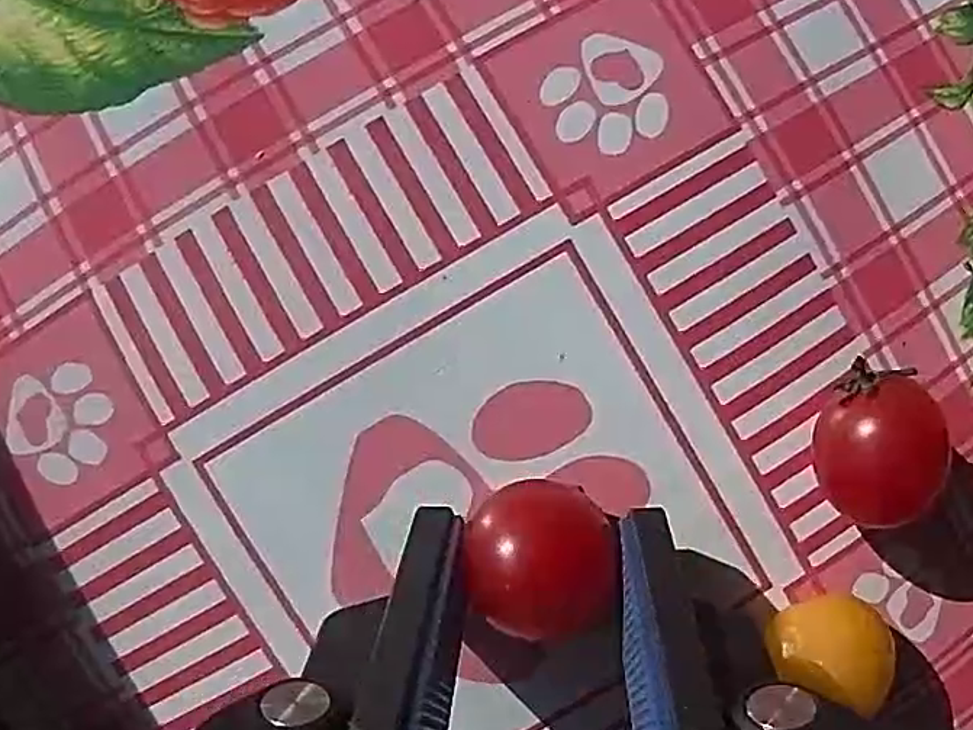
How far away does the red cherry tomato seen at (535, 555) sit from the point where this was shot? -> 0.108 meters
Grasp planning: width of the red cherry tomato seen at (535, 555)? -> 0.019 meters
